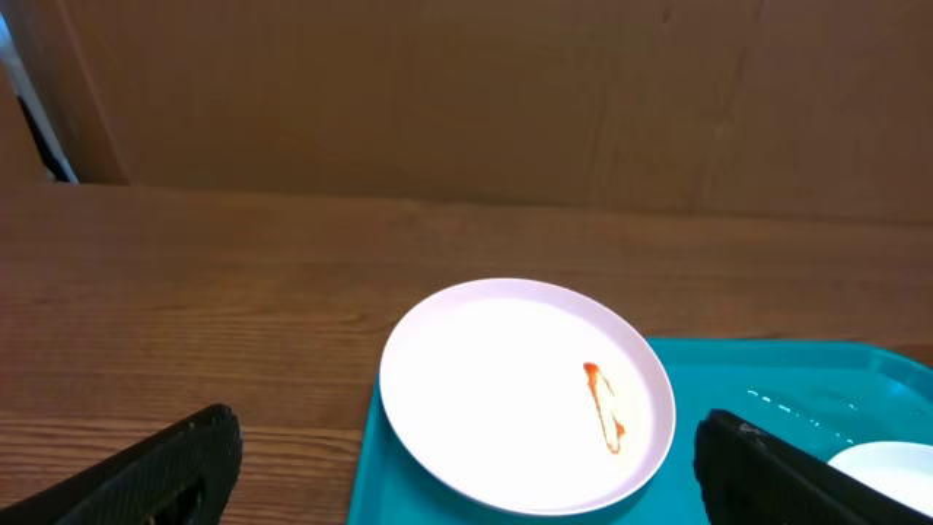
Drag the tray seen at (837, 395) horizontally toward the nearest side edge of the frame. Which of its sides is at the back, left or right?
left
If someone looks at a mirrored copy of this photo, which side, right or left, should they search for the tray seen at (837, 395)?
left
